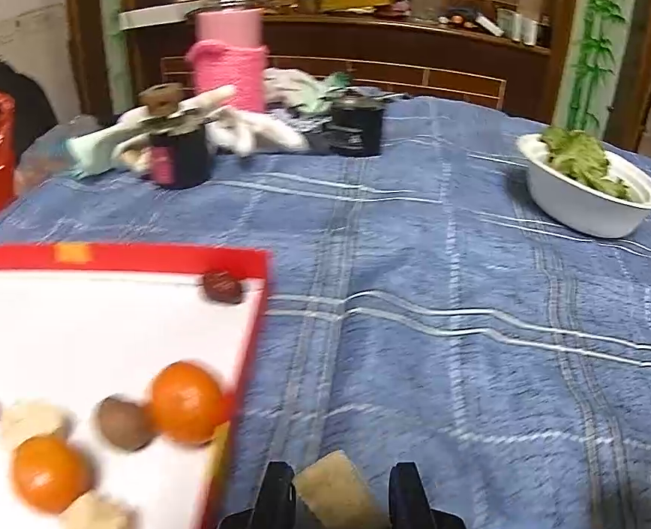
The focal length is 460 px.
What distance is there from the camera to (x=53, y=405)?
194 mm

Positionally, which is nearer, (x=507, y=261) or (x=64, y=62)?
(x=507, y=261)

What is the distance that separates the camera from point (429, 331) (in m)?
0.250

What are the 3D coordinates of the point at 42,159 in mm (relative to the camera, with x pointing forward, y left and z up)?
(933, 661, 279)

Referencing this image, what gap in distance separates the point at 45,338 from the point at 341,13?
3.836ft

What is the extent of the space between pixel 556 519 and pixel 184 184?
36.7 cm

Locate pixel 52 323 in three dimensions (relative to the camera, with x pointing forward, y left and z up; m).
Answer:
(0.244, 0.165, -0.028)

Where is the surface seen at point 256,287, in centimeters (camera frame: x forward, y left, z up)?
(27.1, 4.1, -1.3)

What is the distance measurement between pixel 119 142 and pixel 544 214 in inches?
15.61

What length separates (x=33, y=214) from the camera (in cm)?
35.2

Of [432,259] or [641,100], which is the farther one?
[641,100]

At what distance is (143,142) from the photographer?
0.412m

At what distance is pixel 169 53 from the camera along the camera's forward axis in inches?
49.27

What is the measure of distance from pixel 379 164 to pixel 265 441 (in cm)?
30.4

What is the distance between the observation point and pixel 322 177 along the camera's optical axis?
0.395 m

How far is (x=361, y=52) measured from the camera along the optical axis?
3.660 ft

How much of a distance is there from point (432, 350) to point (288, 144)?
249mm

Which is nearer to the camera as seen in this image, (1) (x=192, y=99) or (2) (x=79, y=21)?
(1) (x=192, y=99)

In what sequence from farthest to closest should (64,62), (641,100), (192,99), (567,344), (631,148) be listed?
(64,62) > (631,148) > (641,100) > (192,99) > (567,344)

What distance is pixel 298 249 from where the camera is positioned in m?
0.306

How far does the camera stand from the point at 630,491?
6.48 inches

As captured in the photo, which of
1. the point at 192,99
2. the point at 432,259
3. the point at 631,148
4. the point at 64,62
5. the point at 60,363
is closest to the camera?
the point at 60,363

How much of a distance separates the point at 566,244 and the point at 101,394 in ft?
1.142
